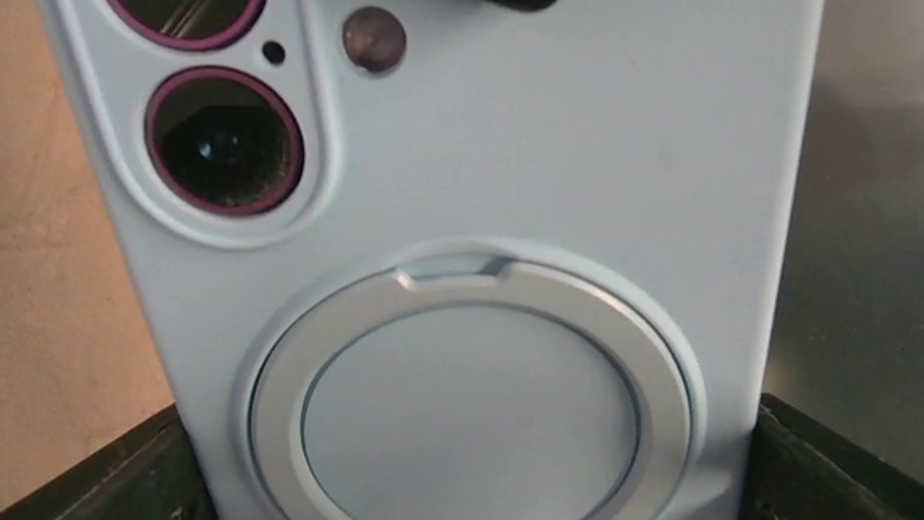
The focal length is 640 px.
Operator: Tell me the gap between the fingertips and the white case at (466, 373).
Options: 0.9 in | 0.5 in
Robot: 0.9 in
